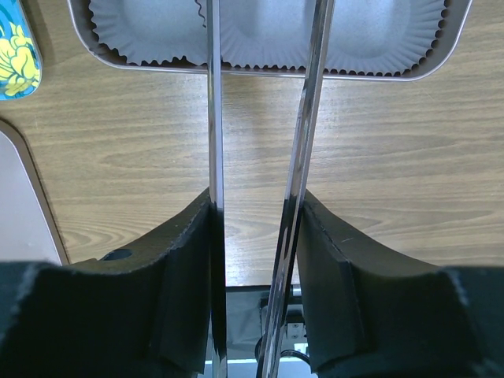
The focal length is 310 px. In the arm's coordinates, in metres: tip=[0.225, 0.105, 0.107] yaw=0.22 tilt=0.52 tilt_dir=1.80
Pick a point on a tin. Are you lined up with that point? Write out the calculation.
Tin: pixel (260, 72)
Where the gripper would land: (254, 165)
Offset right in the picture: about 0.004 m
Offset up in the picture: about 0.069 m
Picture right, in the arm's axes = (cos(yaw), sin(yaw)) = (cos(0.22), sin(0.22)) = (0.976, 0.218)
Picture up, in the arm's axes = (-sin(yaw), cos(yaw)) = (-0.218, 0.976)
Move = offset right * picture right + offset up * picture up = 0.004 * (0.976, 0.218) + 0.069 * (-0.218, 0.976) = (-0.011, 0.068) m
Target = tip + move = (0.225, 0.105) + (-0.011, 0.068) = (0.214, 0.173) m
Length of the move = sqrt((-0.011)^2 + 0.068^2) = 0.069 m
Lined up (within 0.02 m)? 0.069 >= 0.02, so no
